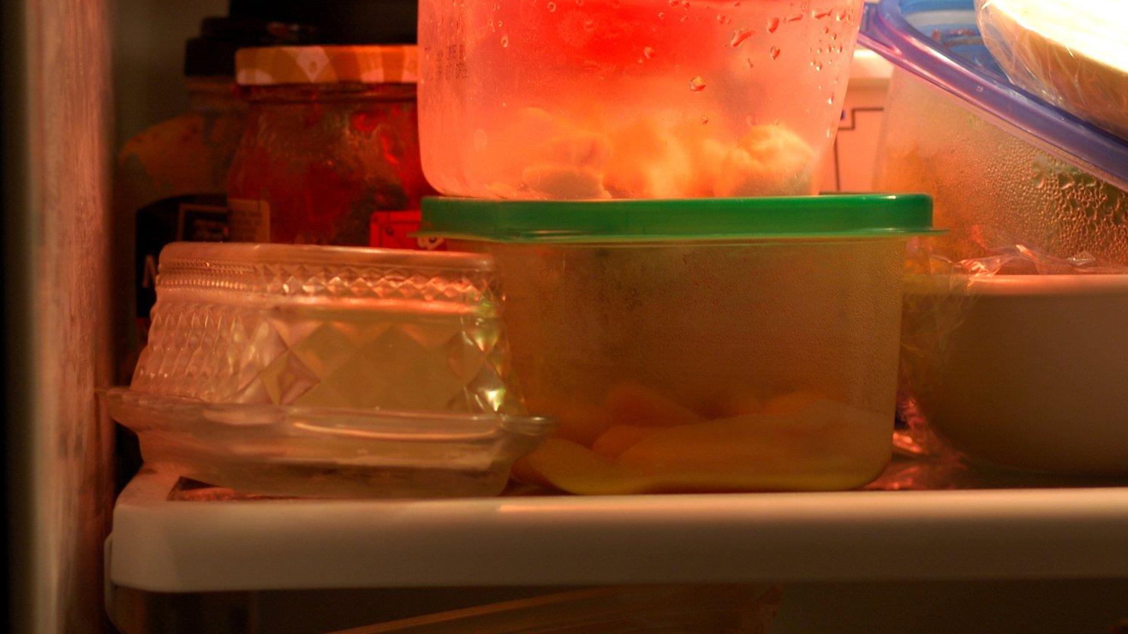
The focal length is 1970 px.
spatial distance the green plastic lid at <681, 216> to point <832, 222>	46mm.
measured depth of the green plastic lid at <681, 216>	587mm.
the clear plastic container at <629, 45> z-depth	601mm.
